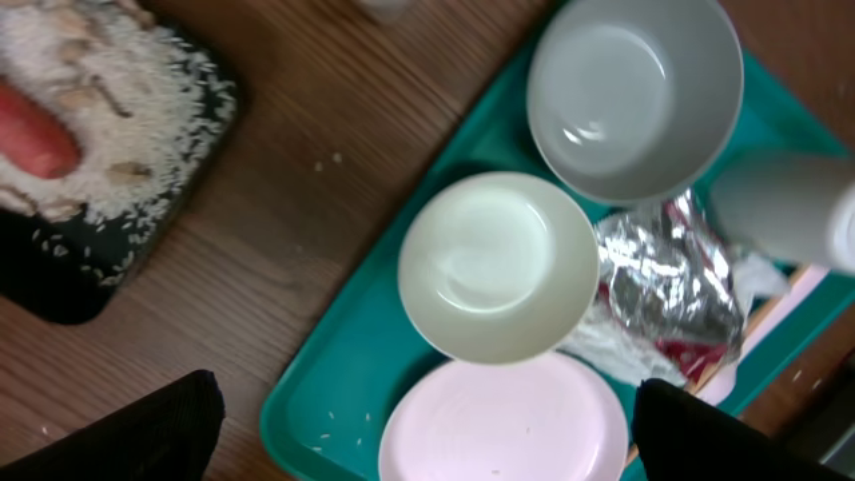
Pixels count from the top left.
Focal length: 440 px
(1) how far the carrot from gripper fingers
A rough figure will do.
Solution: 27 centimetres
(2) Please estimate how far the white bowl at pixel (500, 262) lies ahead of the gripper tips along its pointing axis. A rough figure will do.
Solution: 19 centimetres
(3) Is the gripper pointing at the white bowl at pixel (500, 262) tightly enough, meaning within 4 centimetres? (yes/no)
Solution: no
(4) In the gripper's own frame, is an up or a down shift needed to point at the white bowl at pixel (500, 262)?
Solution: down
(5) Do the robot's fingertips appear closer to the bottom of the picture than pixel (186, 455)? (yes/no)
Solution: no
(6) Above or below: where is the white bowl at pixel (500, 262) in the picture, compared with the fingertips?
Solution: above
